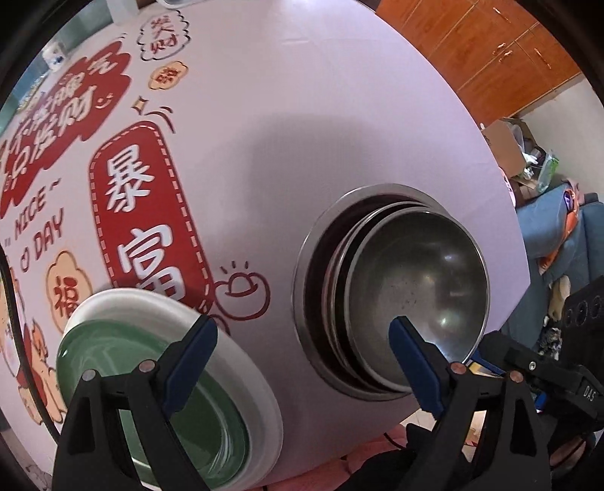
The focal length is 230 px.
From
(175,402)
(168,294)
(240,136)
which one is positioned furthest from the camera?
(240,136)

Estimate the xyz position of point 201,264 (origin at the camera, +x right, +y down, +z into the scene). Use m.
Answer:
(-0.077, 0.007, 0.168)

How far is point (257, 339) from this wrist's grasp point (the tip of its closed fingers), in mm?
59

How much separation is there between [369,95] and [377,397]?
296mm

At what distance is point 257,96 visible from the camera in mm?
191

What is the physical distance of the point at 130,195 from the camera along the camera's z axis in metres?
0.16

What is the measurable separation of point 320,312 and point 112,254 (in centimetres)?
18.0

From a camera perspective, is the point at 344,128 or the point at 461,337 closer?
the point at 461,337

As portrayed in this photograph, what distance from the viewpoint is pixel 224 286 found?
170mm

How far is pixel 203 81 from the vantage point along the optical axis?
0.600 feet

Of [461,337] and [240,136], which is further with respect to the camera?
[240,136]

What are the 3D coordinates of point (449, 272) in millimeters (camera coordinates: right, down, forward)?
(103, 11, 136)

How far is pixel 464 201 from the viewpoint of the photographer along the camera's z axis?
8.78 inches

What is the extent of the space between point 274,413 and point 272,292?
0.10m

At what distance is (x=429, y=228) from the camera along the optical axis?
130mm

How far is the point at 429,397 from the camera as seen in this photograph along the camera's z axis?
66mm

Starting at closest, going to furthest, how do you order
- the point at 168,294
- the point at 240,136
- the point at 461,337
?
the point at 461,337, the point at 168,294, the point at 240,136

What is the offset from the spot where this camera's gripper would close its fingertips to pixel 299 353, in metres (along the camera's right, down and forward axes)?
(-0.001, 0.043, 0.044)

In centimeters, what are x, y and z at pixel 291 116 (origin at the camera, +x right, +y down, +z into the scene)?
(-0.9, -13.4, 19.4)

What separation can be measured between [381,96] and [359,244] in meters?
0.22

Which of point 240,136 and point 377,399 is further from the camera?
point 240,136

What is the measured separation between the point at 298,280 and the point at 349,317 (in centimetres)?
3.6

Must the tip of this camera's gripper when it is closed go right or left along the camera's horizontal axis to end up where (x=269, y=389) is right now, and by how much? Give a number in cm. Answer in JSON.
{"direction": "left", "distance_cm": 2.3}

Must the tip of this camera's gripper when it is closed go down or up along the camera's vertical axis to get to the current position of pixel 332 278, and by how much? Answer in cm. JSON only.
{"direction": "up", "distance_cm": 2.3}

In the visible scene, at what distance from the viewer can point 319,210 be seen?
189 millimetres

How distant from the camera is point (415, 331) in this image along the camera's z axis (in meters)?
0.09

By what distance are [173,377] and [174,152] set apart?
0.609ft
